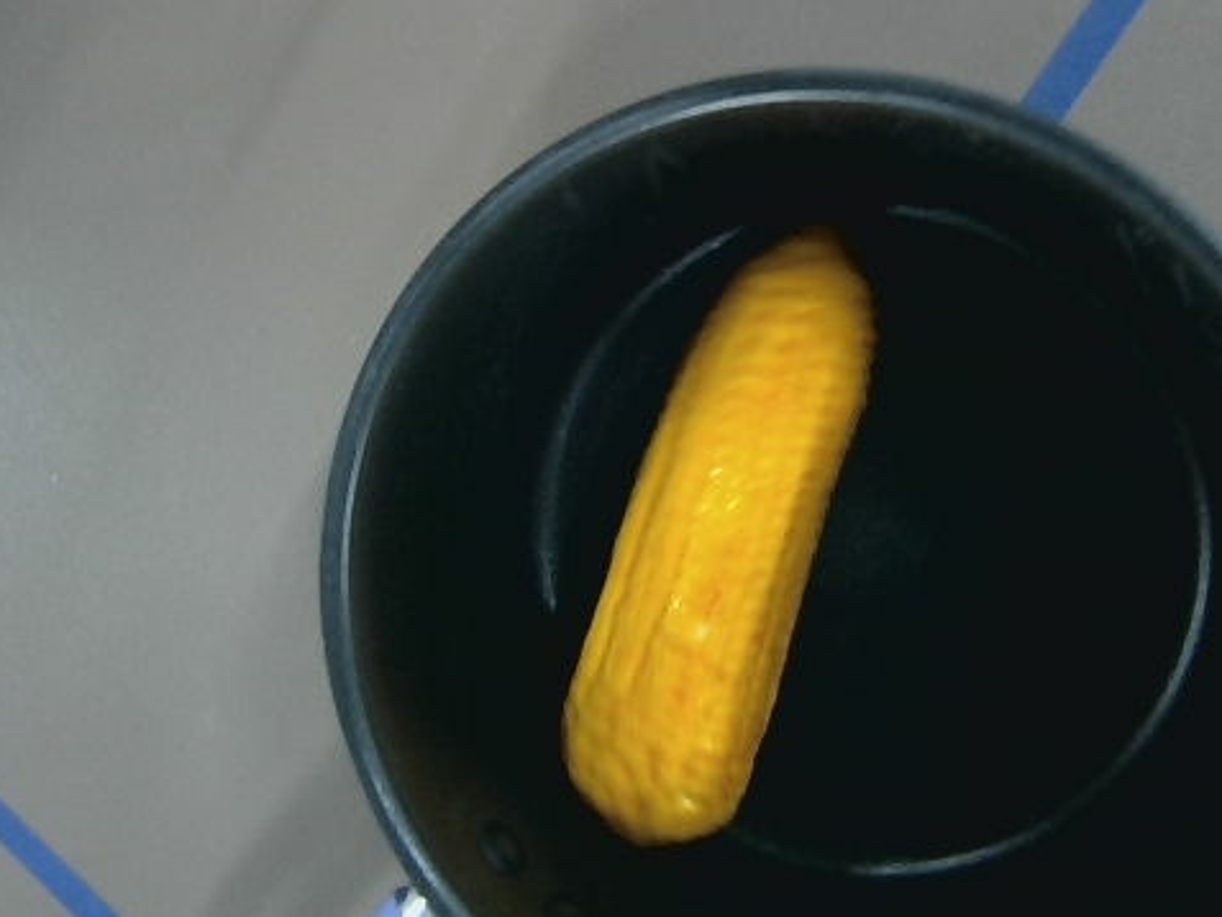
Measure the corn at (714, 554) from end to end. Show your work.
True size ≈ 13.8 cm
Endpoints: (628, 839), (813, 229)
Size in the image = √((813 - 628)² + (839 - 229)²) = 637 px
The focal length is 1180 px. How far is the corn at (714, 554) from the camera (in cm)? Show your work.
Distance = focal length · true size / size in the image = 1180 · 13.8 / 637 = 25.6 cm
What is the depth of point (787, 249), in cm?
25.8
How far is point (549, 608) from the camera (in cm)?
29.0
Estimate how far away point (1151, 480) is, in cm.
25.5
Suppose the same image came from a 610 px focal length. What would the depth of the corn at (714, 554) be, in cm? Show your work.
Distance = focal length · true size / size in the image = 610 · 13.8 / 637 = 13.2 cm
